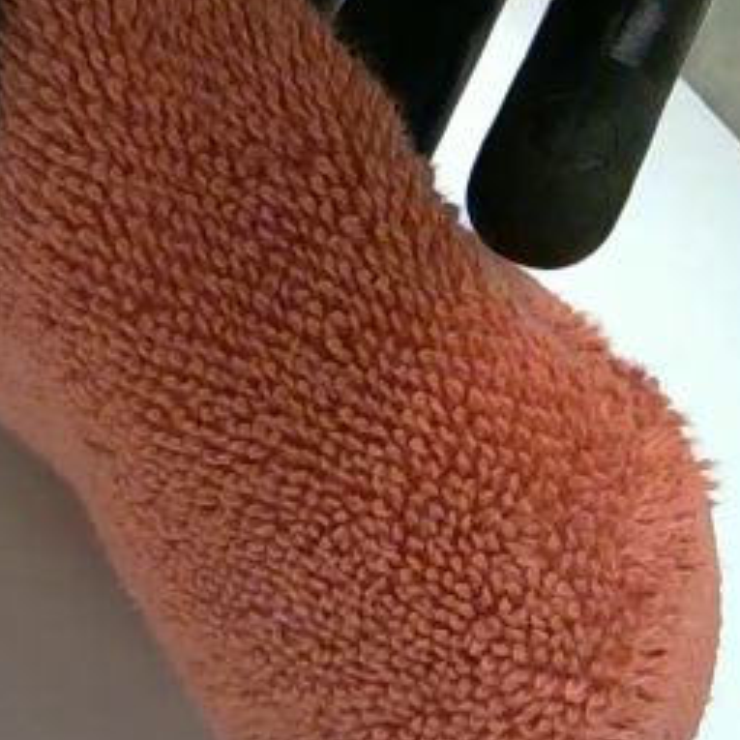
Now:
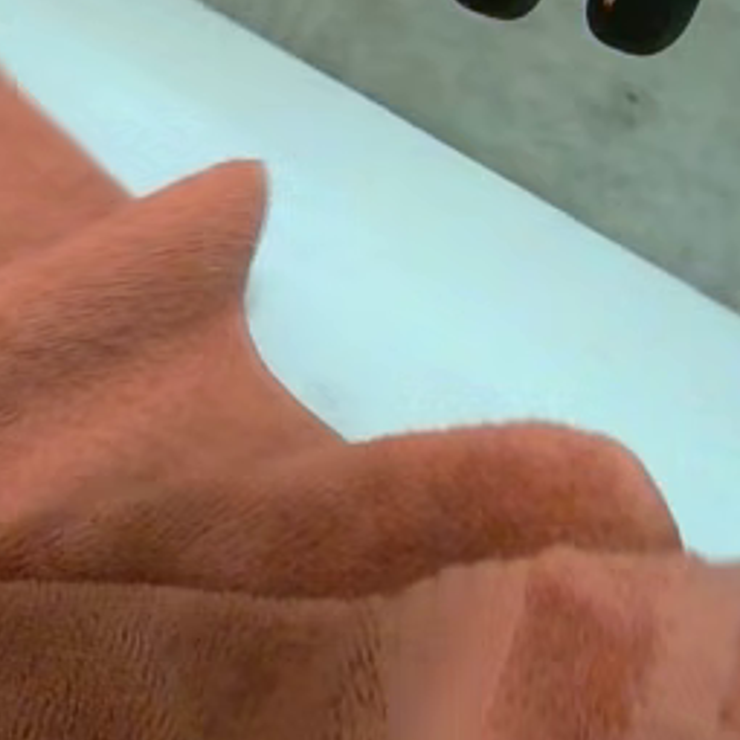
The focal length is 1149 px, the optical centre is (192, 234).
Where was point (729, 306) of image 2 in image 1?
out of view
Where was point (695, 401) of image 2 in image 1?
out of view
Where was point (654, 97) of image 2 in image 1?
out of view
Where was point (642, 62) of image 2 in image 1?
out of view
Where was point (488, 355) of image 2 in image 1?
out of view
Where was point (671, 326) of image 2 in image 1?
out of view
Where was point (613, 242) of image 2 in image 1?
out of view
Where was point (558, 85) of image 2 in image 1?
out of view
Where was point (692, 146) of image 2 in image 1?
out of view
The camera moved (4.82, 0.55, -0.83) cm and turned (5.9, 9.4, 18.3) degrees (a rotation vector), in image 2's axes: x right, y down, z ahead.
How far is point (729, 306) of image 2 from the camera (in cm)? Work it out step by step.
In image 1: out of view, so can't triangulate
Depth ≈ 65.0 cm
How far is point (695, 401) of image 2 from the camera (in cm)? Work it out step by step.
In image 1: out of view, so can't triangulate
Depth ≈ 51.6 cm
